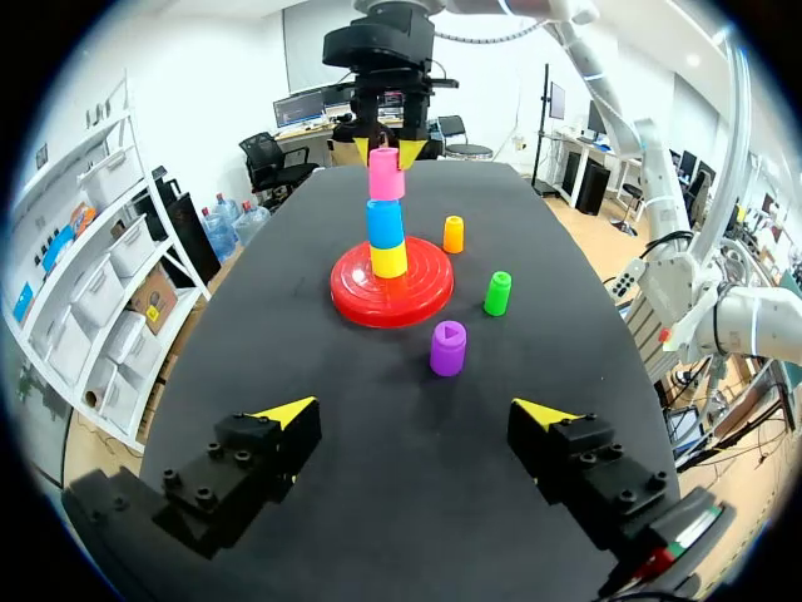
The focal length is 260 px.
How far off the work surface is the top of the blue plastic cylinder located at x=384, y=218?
0.123 m
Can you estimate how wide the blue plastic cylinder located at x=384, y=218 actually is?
0.041 m
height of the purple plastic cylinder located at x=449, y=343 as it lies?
0.051 m
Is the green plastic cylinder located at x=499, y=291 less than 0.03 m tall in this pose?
no
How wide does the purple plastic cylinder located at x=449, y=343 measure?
0.032 m
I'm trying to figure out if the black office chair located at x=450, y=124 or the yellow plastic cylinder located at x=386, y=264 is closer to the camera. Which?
the yellow plastic cylinder
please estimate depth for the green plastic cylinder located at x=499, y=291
0.297 m
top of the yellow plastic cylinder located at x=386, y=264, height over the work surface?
0.059 m
